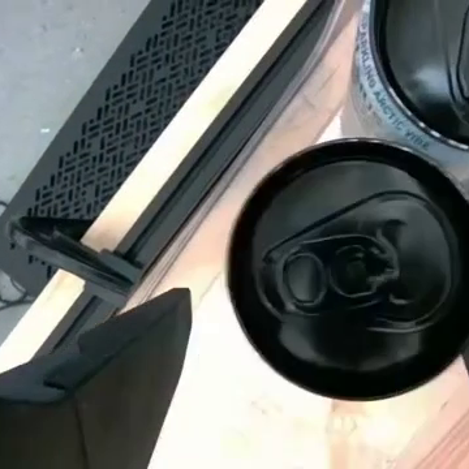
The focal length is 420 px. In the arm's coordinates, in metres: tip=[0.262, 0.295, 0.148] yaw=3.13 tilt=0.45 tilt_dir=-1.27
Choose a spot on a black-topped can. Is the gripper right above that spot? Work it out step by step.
Black-topped can: at (358, 271)
Going straight down, the gripper lands at: (325, 311)
Error right in the picture ≈ 0.009 m
Error up in the picture ≈ 0.010 m
Picture right, in the arm's axes = (cos(yaw), sin(yaw)) = (cos(3.13), sin(3.13)) = (-1.000, 0.012)
Picture up, in the arm's axes = (-sin(yaw), cos(yaw)) = (-0.012, -1.000)
Move = error right * picture right + error up * picture up = 0.009 * (-1.000, 0.012) + 0.010 * (-0.012, -1.000) = (-0.009, -0.010) m
Target = tip + move = (0.262, 0.295) + (-0.009, -0.010) = (0.253, 0.285) m
Distance to move = sqrt((-0.009)^2 + (-0.010)^2) = 0.013 m
Lined up (within 0.02 m)? 0.013 < 0.02, so yes
